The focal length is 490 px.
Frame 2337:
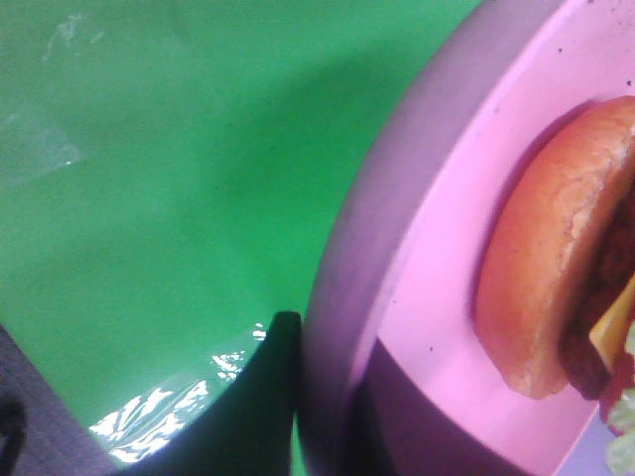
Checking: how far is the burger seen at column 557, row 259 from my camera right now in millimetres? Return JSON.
{"estimate_mm": 133}
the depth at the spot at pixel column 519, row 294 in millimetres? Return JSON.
{"estimate_mm": 140}
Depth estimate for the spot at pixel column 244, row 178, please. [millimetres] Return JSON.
{"estimate_mm": 277}
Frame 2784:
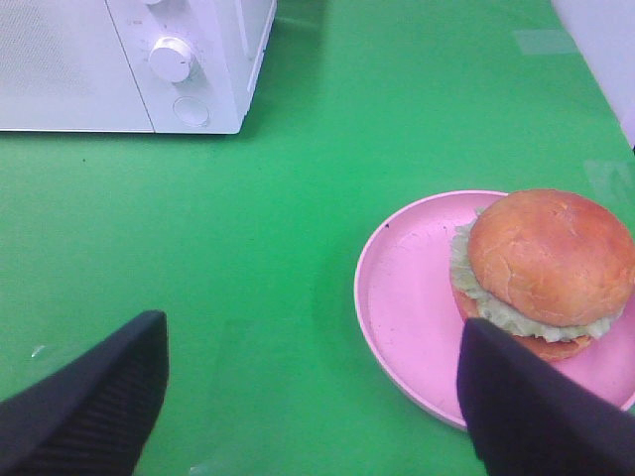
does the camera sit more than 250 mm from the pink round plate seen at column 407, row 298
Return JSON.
{"estimate": true}
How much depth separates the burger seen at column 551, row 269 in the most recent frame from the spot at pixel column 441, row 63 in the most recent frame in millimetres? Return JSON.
{"estimate_mm": 303}
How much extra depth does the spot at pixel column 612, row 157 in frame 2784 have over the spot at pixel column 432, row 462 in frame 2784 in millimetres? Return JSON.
{"estimate_mm": 170}
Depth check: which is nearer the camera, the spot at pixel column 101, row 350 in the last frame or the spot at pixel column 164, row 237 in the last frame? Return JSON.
{"estimate": "spot at pixel column 101, row 350 in the last frame"}
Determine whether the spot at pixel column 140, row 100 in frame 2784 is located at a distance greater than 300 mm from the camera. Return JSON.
{"estimate": true}
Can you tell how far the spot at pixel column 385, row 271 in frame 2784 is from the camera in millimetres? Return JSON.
{"estimate_mm": 411}
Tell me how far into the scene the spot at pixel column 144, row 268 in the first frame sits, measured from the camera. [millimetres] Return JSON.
{"estimate_mm": 261}
